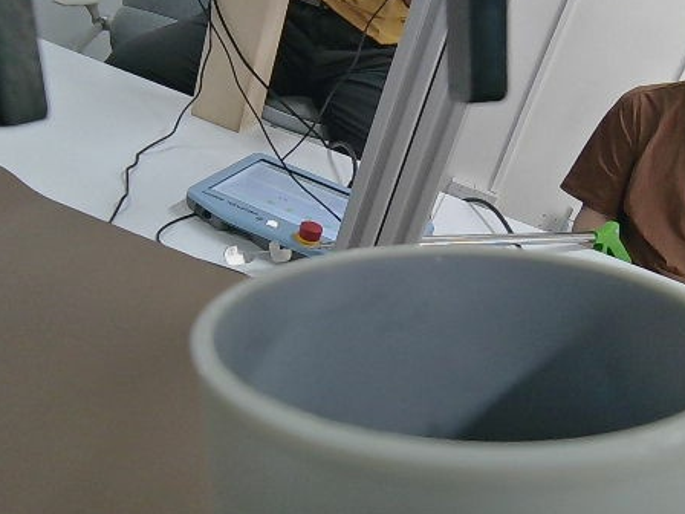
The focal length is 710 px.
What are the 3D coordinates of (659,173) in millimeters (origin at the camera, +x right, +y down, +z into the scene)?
(674, -177, 1460)

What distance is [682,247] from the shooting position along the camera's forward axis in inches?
58.00

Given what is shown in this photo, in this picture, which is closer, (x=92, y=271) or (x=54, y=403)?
(x=54, y=403)

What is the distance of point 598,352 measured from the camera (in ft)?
0.467

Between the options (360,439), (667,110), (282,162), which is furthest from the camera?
(667,110)

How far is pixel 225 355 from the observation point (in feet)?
0.414

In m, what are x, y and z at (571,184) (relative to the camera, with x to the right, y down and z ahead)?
(0.521, -0.166, 1.581)

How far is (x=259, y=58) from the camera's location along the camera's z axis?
3.920 ft

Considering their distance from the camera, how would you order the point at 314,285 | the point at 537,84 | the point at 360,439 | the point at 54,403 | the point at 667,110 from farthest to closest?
the point at 537,84 > the point at 667,110 > the point at 54,403 > the point at 314,285 > the point at 360,439

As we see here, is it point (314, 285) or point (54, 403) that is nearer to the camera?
point (314, 285)

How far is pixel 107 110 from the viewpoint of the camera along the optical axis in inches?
45.37

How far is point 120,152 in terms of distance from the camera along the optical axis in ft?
3.370

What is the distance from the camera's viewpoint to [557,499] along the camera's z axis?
0.283ft

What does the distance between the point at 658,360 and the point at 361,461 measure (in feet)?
0.252

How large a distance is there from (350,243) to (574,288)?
40.9 cm

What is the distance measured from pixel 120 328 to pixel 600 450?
18.48 inches

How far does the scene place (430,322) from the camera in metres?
0.150

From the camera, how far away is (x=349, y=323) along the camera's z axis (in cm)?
14.6

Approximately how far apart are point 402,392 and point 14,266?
1.538ft

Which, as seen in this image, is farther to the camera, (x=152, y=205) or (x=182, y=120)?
(x=182, y=120)

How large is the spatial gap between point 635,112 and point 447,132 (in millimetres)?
1131

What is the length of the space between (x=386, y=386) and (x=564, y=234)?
3.611 feet

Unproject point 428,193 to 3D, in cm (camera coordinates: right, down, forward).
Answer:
(6.4, -4.7, 51.6)
